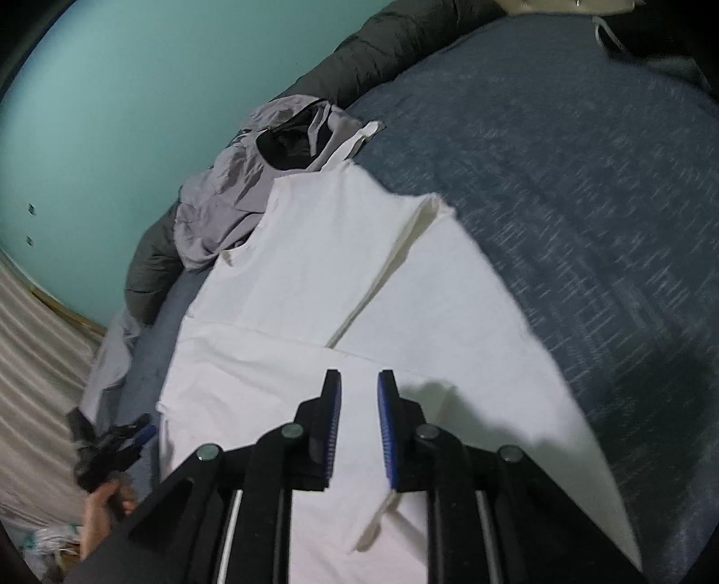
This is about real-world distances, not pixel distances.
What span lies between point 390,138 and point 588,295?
1.101 feet

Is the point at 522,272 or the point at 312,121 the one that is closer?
the point at 522,272

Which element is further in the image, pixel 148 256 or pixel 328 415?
pixel 148 256

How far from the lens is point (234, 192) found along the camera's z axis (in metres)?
0.51

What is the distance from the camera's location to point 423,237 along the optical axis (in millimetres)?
185

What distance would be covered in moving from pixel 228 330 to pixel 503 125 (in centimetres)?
38.2

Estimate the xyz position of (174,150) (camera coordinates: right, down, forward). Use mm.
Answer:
(-761, -659, 813)

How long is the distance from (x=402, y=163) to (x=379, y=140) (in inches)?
4.96

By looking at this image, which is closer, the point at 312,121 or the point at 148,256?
the point at 312,121

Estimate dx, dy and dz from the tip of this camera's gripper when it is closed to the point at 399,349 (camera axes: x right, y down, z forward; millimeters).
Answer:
(22, -14, 26)

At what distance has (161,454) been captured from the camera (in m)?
0.31

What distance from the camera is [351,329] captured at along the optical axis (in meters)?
0.19

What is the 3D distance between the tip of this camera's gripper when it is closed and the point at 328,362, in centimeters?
5.9

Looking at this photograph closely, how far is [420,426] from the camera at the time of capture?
0.08m

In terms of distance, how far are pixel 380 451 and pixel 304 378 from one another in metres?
0.08

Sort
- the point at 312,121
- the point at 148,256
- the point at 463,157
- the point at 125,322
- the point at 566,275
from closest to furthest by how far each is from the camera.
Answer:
1. the point at 566,275
2. the point at 463,157
3. the point at 312,121
4. the point at 148,256
5. the point at 125,322

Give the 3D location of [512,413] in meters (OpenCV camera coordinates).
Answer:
(0.066, 0.044, 0.098)

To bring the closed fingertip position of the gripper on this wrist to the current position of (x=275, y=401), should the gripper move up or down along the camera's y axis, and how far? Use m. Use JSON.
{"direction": "down", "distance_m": 0.035}

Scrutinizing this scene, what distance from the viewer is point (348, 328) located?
0.626ft

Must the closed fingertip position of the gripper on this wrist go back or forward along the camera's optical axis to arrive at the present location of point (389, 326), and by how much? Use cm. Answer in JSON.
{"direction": "forward", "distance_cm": 3.9}

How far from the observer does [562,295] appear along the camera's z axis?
107 mm

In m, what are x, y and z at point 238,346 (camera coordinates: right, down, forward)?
(-0.131, 0.040, 0.280)

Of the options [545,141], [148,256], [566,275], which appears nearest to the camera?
[566,275]

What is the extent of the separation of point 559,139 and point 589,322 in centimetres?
15.7

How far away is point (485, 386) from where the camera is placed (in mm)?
113

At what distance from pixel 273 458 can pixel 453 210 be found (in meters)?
0.18

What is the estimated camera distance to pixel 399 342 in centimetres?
15.8
